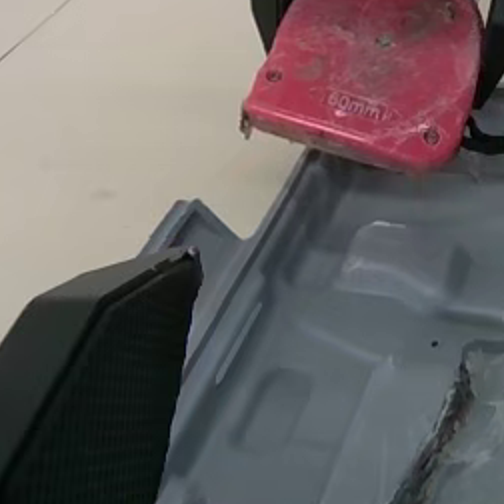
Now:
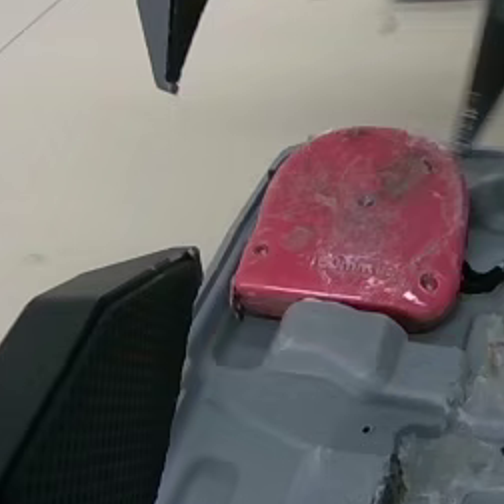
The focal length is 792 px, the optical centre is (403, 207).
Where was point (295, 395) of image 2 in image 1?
[363, 312]
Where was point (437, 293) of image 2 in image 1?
moved
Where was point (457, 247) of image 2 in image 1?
moved
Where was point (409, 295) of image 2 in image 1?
moved
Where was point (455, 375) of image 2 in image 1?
out of view
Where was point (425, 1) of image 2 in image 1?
out of view
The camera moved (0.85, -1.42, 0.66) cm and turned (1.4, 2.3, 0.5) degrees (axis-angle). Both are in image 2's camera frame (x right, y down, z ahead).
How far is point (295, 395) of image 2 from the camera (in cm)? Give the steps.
In image 1: (363, 312)
Lens distortion: small
With the camera's turn undone = (363, 312) rotated by (-1.4, -2.3, -0.5) degrees = (332, 333)
Parallax in y = 333 - 395 = -62 px
Pixels from centre = 333 - 207 = 126 px
Depth = (focal length * move down - pixels from centre * move ahead) / parallax = (792 * (-1.42) - 126 * 0.66) / (-62) = (-1124.64 - 83.16) / (-62) = -1207.8 / (-62) = 19.5 cm
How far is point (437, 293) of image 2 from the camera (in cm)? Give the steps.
In image 1: it moved, so can't triangulate
Depth by eye ~ 20.1 cm
